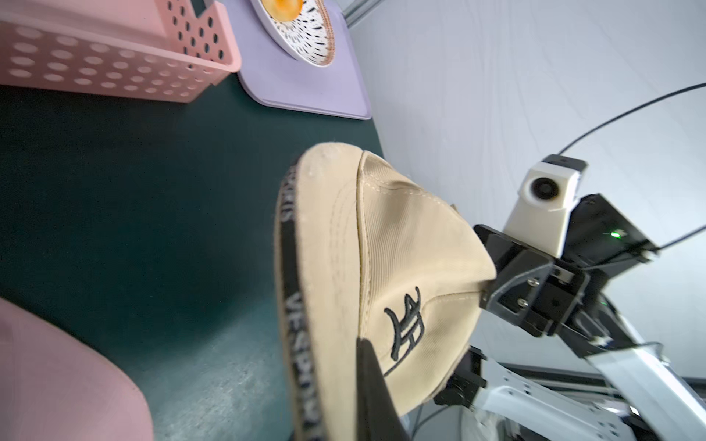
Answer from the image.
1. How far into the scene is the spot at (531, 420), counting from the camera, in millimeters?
376 mm from the camera.
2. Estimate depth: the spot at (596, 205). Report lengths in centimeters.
The depth is 22.2 cm.
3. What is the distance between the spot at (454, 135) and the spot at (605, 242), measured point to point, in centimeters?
45.2 cm
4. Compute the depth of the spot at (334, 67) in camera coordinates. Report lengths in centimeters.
The depth is 53.7 cm.
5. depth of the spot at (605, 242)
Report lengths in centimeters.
Roughly 22.9 cm from the viewpoint.
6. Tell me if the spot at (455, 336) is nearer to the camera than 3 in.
no
